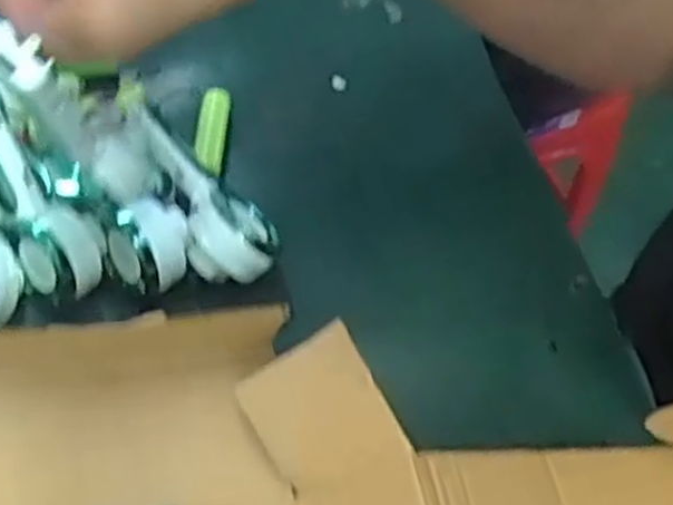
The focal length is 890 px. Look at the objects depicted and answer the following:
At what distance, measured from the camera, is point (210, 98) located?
1.366 ft

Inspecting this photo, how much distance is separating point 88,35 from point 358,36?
0.253 meters

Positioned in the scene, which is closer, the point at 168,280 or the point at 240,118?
the point at 168,280

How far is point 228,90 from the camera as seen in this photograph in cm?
42.6

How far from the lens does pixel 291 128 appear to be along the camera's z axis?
1.453ft

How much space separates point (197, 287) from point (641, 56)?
0.214 meters

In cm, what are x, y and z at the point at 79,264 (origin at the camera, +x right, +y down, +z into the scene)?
(-10.1, 0.5, 34.4)

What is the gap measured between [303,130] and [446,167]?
0.078 metres

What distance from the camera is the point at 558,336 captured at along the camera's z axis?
386 mm

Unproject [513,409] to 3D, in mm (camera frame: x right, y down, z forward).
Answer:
(71, 63, 367)

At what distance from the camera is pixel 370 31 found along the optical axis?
0.483 m

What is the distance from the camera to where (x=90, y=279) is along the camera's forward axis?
0.349 m

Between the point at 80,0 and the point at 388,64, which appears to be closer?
the point at 80,0

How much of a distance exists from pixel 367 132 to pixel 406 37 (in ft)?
0.211

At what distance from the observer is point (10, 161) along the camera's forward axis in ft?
1.103

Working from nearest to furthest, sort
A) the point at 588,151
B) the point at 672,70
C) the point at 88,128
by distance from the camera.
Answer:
the point at 88,128 < the point at 672,70 < the point at 588,151

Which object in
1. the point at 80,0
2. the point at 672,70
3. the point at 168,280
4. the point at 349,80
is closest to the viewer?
the point at 80,0

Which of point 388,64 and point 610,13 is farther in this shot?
point 388,64

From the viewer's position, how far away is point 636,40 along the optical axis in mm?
381

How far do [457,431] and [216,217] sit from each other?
128 mm

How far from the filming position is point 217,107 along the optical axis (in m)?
0.418

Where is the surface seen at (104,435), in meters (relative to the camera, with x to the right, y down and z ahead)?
(-0.084, 0.066, 0.319)
